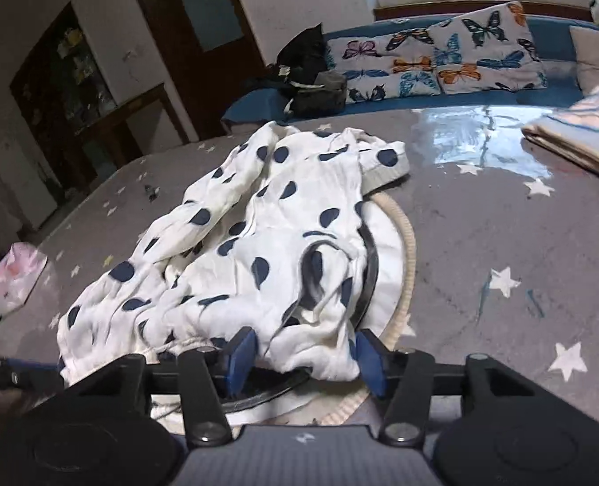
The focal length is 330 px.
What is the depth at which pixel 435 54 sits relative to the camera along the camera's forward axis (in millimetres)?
1372

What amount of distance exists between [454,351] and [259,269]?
11.5cm

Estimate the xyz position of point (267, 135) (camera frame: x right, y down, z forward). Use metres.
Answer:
(-0.037, -0.122, 0.361)

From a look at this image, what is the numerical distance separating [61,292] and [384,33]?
5.942 feet

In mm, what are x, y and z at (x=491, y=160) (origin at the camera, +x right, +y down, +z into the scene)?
(191, -85, 282)

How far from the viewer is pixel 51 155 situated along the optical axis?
369.1 centimetres

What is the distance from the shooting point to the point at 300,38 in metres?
1.648

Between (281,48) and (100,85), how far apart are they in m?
2.070

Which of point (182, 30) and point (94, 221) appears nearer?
point (94, 221)

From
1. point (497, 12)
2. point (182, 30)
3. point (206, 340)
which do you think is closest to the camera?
point (206, 340)

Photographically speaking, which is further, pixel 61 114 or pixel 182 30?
pixel 61 114

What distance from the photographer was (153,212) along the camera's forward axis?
43.7cm

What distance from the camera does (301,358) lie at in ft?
0.454

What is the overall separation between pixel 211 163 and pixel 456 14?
5.452 feet

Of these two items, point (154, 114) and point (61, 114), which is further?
point (61, 114)

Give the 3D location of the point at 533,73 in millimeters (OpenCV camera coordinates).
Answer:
(1147, -857, 1167)

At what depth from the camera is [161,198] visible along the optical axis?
468mm

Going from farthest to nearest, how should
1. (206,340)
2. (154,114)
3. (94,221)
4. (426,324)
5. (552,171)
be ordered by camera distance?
(154,114) > (94,221) > (552,171) > (426,324) > (206,340)

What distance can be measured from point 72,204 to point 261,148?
4451 millimetres

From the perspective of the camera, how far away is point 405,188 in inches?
11.36

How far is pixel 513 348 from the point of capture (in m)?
0.145

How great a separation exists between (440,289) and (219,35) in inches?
108.79

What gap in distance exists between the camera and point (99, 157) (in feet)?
12.781
